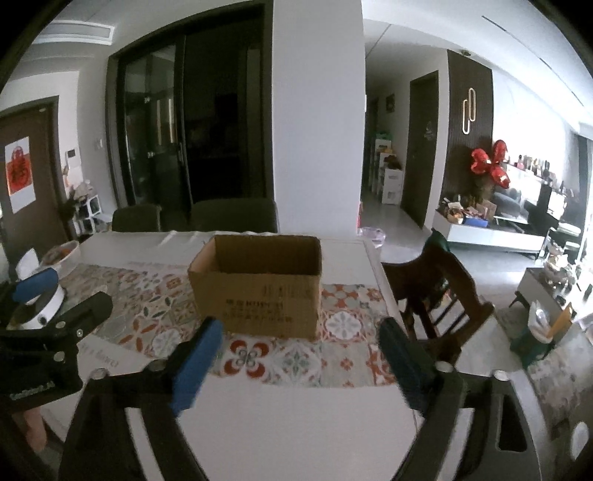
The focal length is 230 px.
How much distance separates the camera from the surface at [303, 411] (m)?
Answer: approx. 0.297 metres
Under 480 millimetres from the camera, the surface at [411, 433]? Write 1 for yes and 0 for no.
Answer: 1
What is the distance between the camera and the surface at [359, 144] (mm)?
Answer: approx. 1344 millimetres
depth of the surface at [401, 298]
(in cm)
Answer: approx. 75.1 centimetres
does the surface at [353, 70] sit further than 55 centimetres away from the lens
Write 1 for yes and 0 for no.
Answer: 1
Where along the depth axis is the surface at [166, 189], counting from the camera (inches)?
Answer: approx. 66.6 inches
